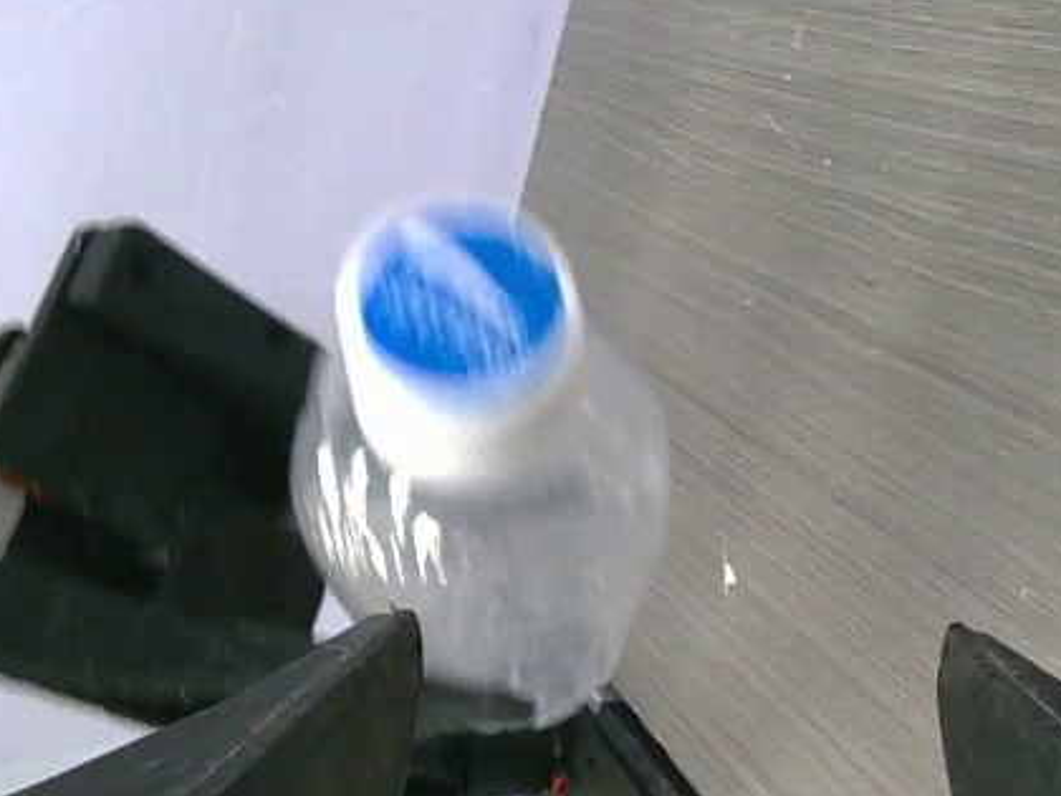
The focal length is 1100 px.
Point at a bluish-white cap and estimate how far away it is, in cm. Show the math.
Pixel: (455, 299)
Endpoints: (339, 341), (584, 341)
Apparent size = 584 - 339 = 245 px
Physical size ≈ 3.1 cm
Distance from the camera = focal length * physical size / apparent size = 1100 * 3.1 / 245 = 13.9 cm
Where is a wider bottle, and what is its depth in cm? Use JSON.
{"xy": [486, 425], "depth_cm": 14.1}
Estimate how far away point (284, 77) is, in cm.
67.4
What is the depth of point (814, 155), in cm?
47.6
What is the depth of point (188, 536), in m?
0.260
